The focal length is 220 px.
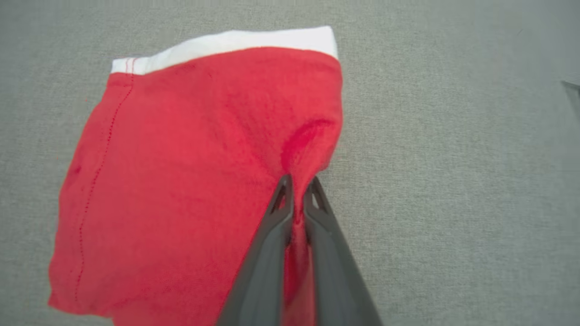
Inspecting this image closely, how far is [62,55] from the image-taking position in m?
0.19

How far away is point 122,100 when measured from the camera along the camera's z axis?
167mm

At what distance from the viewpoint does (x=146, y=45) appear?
0.653 feet

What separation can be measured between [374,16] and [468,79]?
0.12m

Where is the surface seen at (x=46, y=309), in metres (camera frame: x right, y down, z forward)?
(-0.163, 0.098, 0.138)

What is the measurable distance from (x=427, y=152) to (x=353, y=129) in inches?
2.55

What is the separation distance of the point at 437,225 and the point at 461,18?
0.788ft

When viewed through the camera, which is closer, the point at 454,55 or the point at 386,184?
the point at 386,184

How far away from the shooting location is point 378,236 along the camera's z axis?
0.530 ft

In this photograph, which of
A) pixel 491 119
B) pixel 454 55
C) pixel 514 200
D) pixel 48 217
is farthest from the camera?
pixel 454 55

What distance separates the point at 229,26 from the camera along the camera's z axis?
0.700 feet

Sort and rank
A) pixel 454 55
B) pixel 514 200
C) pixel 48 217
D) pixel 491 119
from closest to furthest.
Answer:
1. pixel 48 217
2. pixel 514 200
3. pixel 491 119
4. pixel 454 55

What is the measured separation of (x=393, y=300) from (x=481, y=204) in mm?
103

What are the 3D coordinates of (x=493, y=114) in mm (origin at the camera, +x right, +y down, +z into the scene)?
(187, -45, 198)

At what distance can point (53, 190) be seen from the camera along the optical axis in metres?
0.16

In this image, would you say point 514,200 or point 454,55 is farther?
point 454,55

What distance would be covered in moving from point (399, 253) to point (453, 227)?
49 mm

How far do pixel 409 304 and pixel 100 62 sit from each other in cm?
31.6

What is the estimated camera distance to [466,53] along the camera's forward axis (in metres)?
0.22

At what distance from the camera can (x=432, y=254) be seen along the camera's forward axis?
161 mm

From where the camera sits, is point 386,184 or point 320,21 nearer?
point 386,184

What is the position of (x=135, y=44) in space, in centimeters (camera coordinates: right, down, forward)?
(-14.1, -11.0, 19.9)

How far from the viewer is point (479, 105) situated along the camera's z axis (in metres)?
0.20
